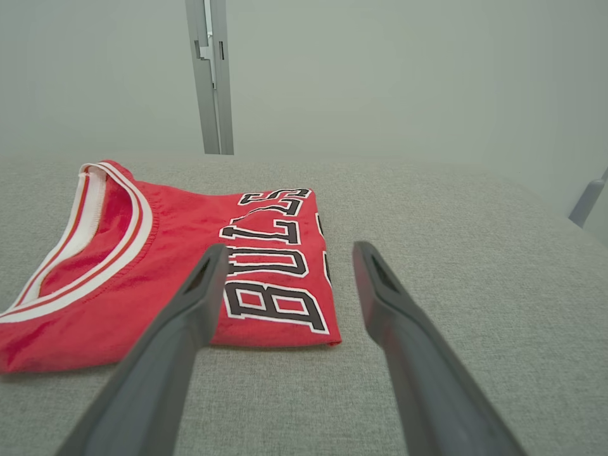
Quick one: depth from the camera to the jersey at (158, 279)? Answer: 204 mm
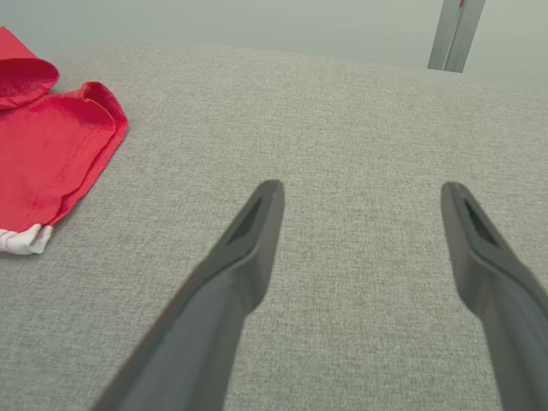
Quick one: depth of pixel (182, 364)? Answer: 68 mm
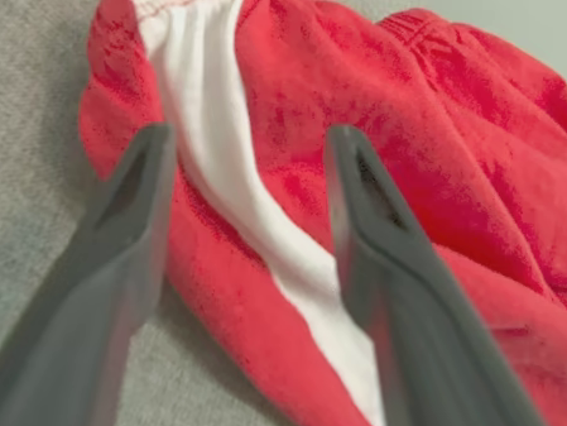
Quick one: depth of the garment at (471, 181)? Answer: 172 mm
